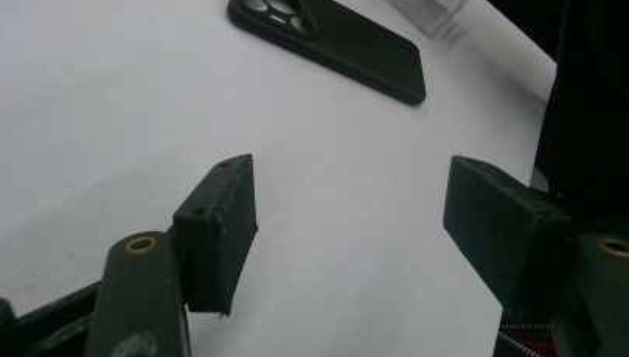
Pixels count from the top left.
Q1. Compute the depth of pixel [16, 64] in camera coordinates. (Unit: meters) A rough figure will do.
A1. Maybe 0.15 meters.

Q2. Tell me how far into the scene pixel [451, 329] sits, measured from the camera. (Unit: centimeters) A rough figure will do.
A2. I'd estimate 19 centimeters.

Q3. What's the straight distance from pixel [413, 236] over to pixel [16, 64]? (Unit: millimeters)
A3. Estimated: 221 millimeters.

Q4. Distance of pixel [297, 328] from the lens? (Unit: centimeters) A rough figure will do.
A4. 15 centimeters, roughly.

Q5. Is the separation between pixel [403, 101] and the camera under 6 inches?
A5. no

